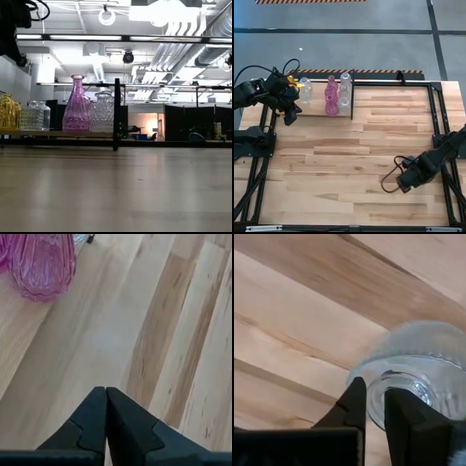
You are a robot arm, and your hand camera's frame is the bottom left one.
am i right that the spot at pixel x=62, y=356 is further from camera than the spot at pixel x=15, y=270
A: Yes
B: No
A
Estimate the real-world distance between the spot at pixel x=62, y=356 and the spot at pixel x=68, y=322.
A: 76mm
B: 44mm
B
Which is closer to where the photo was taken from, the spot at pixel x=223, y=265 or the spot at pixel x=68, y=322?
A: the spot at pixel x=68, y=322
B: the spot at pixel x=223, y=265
A
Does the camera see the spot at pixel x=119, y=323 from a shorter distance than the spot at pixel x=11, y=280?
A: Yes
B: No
B
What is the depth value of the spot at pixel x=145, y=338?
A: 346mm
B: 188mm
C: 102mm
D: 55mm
A
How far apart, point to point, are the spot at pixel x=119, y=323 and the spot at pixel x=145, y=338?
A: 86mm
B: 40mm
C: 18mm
B
